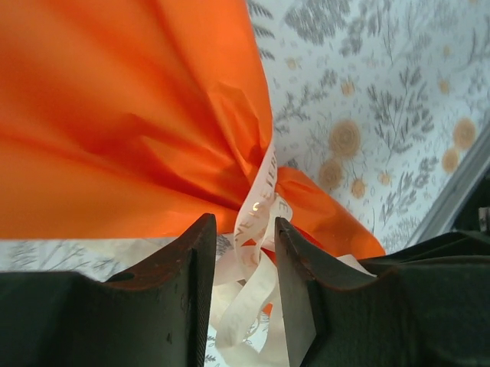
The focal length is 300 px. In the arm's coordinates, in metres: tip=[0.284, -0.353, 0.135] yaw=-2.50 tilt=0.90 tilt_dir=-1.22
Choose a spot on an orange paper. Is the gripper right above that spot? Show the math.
Orange paper: at (115, 115)
Going straight down, the gripper lands at: (212, 208)
Error right in the image ≈ -0.065 m
Error up in the image ≈ 0.063 m
Image right, in the arm's axes = (cos(yaw), sin(yaw)) = (cos(-2.50), sin(-2.50)) = (-0.801, -0.598)
Image up, in the arm's axes = (-sin(yaw), cos(yaw)) = (0.598, -0.801)
Move = error right · image right + error up · image up = -0.065 · (-0.801, -0.598) + 0.063 · (0.598, -0.801) = (0.090, -0.012) m
Goal = tip + move = (0.284, -0.353) + (0.090, -0.012) = (0.374, -0.365) m
Distance to move = √(0.090² + (-0.012)²) = 0.091 m
Lined up (within 0.02 m)? 0.091 ≥ 0.02, so no
